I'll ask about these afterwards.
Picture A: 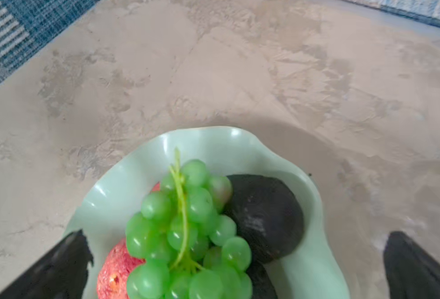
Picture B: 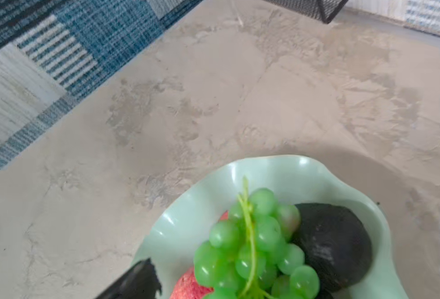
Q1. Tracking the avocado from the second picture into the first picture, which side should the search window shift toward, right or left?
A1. left

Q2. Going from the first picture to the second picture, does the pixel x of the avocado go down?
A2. no

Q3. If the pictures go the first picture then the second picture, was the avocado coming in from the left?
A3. yes

